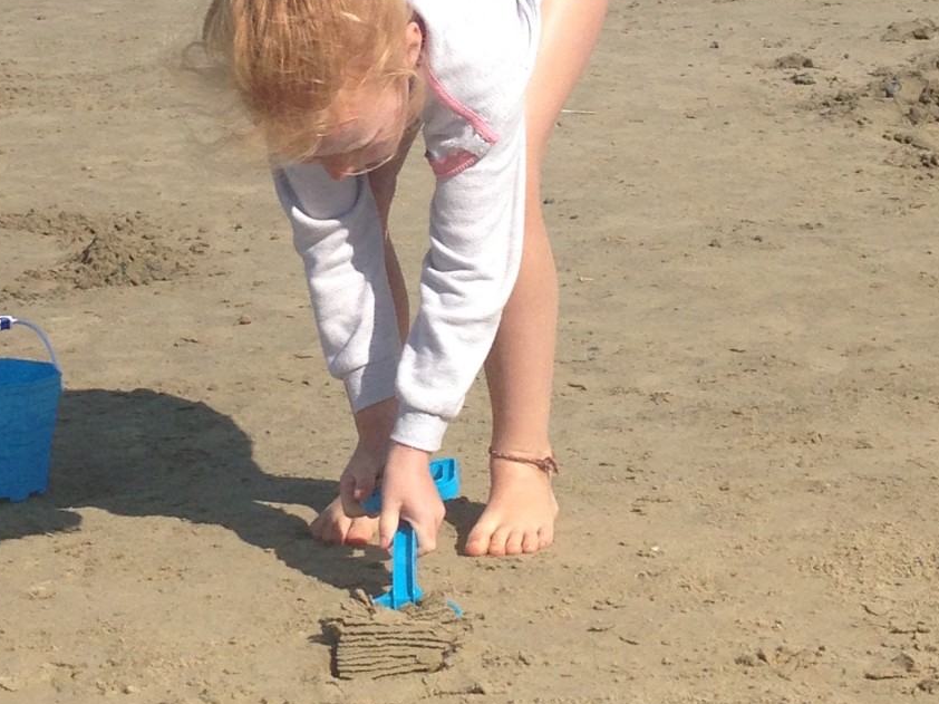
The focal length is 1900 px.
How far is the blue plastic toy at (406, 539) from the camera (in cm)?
301.0
